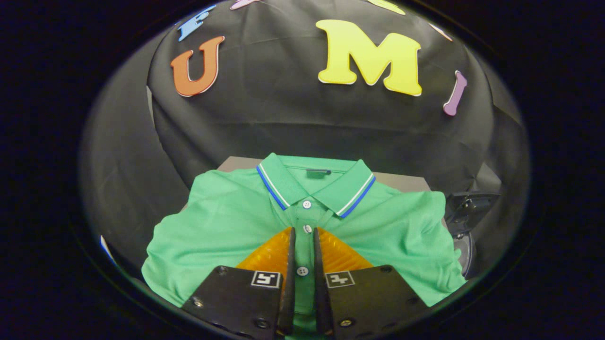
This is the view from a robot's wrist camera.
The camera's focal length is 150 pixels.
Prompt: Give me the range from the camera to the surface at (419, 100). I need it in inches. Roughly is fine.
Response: 14

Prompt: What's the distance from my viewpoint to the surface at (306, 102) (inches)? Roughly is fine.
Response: 17

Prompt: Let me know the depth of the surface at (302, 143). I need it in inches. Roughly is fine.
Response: 21

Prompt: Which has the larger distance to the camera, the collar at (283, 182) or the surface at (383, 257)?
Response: collar at (283, 182)

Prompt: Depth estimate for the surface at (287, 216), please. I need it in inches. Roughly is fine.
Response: 6

